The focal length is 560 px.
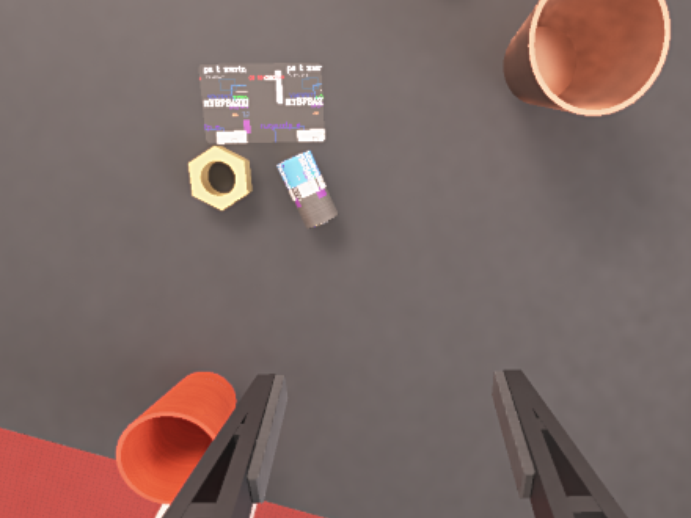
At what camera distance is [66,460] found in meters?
1.34

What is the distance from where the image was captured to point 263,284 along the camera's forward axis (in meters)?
0.44

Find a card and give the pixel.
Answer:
(263,102)

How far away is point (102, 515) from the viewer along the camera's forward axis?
136.7 centimetres

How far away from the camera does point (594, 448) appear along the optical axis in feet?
1.54

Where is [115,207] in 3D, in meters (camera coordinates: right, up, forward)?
(-0.170, 0.037, 0.434)

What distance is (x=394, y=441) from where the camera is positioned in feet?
1.54

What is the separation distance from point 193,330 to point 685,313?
1.328 feet

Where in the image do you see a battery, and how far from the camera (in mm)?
[308,190], 403 mm

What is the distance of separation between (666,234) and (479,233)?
152 mm

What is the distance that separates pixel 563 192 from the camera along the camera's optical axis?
42.5cm

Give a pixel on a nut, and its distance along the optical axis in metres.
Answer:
(206, 187), 0.416 metres

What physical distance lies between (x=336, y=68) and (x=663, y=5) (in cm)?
21.0

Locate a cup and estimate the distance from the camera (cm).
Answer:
[591, 41], 37.8 cm

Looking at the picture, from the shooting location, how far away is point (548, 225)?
43.0 cm

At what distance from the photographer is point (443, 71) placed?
410 millimetres

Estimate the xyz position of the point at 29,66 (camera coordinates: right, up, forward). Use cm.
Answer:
(-21.8, 13.2, 41.6)
